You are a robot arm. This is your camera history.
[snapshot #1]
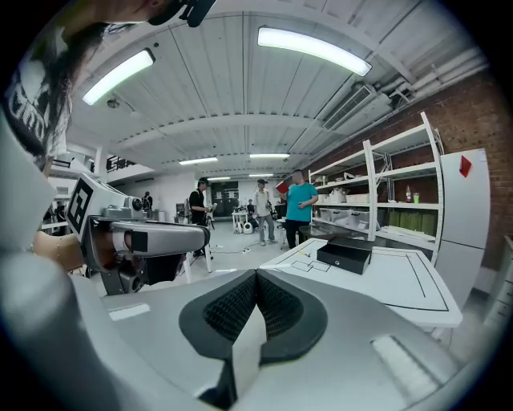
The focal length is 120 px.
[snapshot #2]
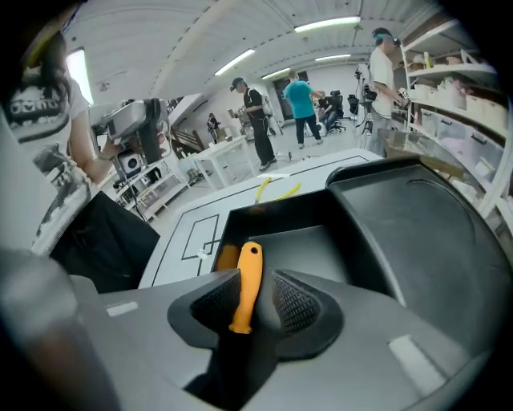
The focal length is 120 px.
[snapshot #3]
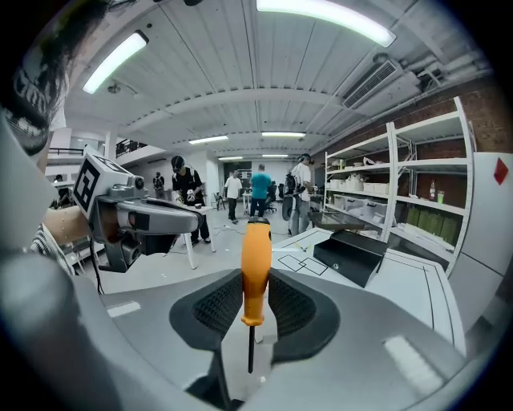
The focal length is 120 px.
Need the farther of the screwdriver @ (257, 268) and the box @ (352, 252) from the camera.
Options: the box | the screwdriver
the box
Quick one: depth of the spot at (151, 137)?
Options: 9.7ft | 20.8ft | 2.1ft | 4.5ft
9.7ft
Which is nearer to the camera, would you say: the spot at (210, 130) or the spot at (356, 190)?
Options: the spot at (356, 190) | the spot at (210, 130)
the spot at (356, 190)
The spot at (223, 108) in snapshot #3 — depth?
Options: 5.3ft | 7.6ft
7.6ft
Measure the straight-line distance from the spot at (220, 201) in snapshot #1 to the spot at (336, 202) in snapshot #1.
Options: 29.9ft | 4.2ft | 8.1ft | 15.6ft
15.6ft
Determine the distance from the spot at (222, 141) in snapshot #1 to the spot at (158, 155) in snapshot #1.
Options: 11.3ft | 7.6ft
7.6ft
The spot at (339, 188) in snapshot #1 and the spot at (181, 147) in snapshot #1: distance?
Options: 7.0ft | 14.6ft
14.6ft
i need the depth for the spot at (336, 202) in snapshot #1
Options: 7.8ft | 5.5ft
7.8ft
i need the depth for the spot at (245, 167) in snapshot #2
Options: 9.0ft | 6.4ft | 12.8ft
9.0ft
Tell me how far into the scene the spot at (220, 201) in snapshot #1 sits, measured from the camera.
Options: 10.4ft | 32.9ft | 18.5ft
18.5ft
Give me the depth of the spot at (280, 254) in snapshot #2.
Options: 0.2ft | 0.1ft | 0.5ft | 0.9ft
0.5ft
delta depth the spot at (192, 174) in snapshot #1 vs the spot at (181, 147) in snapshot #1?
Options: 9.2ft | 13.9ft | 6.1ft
6.1ft
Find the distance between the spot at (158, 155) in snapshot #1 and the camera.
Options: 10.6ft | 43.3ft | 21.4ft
10.6ft
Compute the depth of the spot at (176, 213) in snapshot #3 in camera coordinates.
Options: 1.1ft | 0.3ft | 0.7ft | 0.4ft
0.4ft
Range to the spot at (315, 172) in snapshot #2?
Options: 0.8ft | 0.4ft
0.8ft
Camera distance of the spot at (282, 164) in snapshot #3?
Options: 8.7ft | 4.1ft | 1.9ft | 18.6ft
18.6ft
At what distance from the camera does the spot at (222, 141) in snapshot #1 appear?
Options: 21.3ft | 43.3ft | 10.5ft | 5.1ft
10.5ft
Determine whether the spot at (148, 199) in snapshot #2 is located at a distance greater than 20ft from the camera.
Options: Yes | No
No
